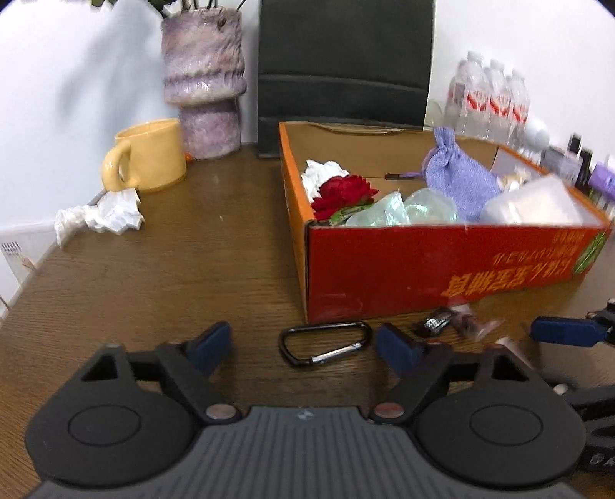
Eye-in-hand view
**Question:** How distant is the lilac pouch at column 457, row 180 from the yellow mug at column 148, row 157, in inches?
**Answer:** 13.8 inches.

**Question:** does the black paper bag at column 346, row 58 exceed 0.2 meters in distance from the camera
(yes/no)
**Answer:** Yes.

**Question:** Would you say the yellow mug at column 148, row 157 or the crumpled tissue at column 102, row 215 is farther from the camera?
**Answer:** The yellow mug.

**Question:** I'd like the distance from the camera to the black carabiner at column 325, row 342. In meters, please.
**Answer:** 0.161 meters.

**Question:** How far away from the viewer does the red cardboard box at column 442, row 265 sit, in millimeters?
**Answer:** 149 millimeters.

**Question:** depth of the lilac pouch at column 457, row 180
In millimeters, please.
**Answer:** 243 millimeters.

